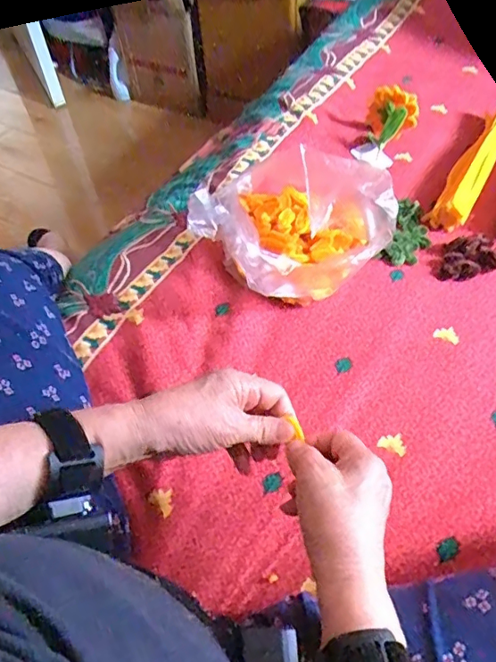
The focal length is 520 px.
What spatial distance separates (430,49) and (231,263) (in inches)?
24.86

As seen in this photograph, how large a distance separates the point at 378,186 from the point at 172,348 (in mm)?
287

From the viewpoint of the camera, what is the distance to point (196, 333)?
1.990 feet

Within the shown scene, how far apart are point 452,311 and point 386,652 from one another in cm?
41.7

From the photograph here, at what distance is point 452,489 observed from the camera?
477 millimetres

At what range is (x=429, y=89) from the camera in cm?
89.6

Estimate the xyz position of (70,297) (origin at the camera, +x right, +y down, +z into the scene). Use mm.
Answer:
(-222, -42, 657)

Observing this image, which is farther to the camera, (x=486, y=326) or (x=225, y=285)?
(x=225, y=285)

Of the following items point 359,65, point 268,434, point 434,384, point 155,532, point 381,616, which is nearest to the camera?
point 381,616

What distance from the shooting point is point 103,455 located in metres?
0.352

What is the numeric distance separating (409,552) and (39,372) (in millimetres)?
376

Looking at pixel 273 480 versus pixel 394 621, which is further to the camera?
pixel 273 480

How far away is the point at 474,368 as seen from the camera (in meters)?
0.558

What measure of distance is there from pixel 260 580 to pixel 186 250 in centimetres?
40.5

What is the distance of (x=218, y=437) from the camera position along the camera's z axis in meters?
0.383

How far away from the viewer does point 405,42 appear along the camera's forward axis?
965 mm

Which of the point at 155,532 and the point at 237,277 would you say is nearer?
the point at 155,532

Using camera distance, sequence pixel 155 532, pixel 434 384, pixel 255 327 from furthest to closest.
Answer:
pixel 255 327 → pixel 434 384 → pixel 155 532

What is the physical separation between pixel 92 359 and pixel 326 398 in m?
0.267

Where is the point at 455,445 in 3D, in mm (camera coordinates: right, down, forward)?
(199, 110, 504)

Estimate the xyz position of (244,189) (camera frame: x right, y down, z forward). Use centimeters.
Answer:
(-0.4, -16.9, 62.6)

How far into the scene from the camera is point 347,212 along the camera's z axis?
1.920 feet

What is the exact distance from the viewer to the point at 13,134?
200.9 cm
